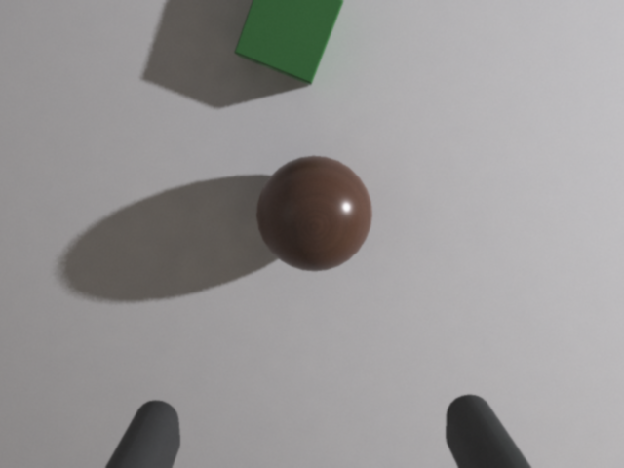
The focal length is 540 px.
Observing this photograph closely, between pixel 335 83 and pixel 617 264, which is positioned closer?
pixel 335 83

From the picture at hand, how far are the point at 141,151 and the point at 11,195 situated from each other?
77mm

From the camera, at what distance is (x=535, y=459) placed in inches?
12.97

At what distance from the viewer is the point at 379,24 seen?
271 millimetres

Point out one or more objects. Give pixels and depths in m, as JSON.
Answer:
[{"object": "block", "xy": [289, 35], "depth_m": 0.250}, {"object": "ball", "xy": [314, 214], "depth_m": 0.236}]

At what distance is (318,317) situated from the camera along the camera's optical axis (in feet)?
1.00

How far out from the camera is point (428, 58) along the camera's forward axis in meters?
0.28

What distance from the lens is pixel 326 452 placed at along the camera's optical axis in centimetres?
32.6

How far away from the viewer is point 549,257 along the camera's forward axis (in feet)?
0.99

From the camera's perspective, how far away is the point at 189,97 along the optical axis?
277 mm

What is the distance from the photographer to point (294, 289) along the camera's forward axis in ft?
0.99

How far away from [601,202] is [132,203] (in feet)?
0.82

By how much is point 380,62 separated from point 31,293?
22.9 cm

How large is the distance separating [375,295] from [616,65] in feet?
0.55

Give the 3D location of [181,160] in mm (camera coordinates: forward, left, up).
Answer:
(285, 69, 39)

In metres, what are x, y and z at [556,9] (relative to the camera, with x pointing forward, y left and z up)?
(0.271, -0.119, 0.110)
